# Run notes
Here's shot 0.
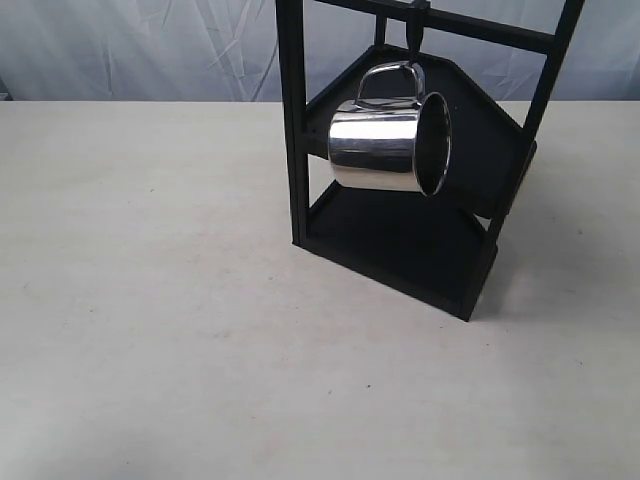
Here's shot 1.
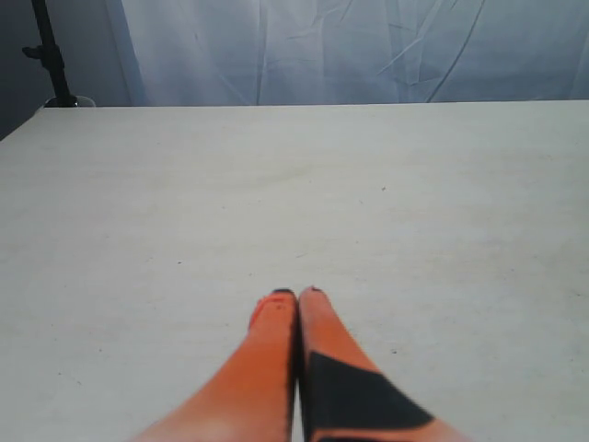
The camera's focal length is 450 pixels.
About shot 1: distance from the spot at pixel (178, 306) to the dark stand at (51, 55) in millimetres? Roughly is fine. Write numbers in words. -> Five hundred forty-one millimetres
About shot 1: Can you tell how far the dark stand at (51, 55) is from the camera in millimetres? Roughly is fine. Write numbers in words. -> Seven hundred seven millimetres
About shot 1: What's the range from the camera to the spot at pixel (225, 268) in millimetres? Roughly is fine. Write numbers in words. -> Three hundred ninety-six millimetres
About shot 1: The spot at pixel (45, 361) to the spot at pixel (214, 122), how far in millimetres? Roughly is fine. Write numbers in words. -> Four hundred twelve millimetres
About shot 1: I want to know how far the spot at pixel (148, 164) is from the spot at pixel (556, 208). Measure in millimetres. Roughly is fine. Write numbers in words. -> Four hundred fifty-three millimetres
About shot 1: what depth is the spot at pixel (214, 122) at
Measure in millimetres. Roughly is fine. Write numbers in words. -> Six hundred sixty-two millimetres
